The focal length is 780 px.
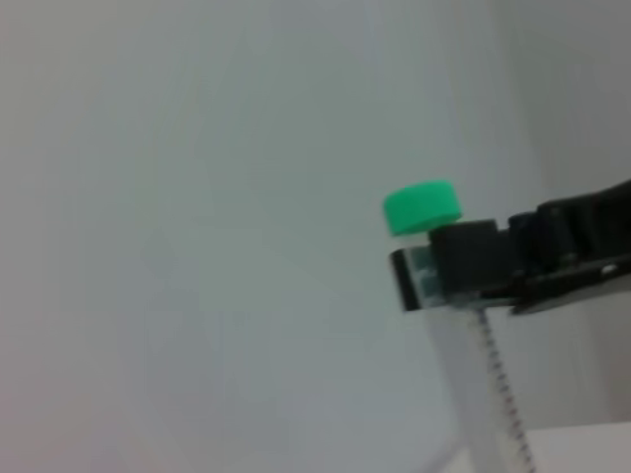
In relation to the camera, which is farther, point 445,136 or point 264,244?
point 445,136

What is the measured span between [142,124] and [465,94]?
360 mm

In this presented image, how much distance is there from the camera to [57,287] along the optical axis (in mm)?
350

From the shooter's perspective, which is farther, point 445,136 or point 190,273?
point 445,136

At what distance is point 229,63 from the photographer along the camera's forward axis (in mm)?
467

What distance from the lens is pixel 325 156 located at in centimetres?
52.5

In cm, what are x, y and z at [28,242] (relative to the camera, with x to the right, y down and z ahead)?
(-12.8, 0.3, 34.4)

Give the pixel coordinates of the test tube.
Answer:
(474, 375)

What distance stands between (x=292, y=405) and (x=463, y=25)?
0.397 m

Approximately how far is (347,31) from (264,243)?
192mm

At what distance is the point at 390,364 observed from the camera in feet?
1.769

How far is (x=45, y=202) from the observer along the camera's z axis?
0.352 m

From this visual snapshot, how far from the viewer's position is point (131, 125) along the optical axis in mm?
398

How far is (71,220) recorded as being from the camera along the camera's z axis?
36.1cm

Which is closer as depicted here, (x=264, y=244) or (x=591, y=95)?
(x=264, y=244)

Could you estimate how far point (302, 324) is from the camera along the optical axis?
48.2 cm

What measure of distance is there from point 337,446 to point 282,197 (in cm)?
15.7

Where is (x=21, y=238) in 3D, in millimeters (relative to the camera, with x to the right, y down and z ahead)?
(-130, 1, 342)
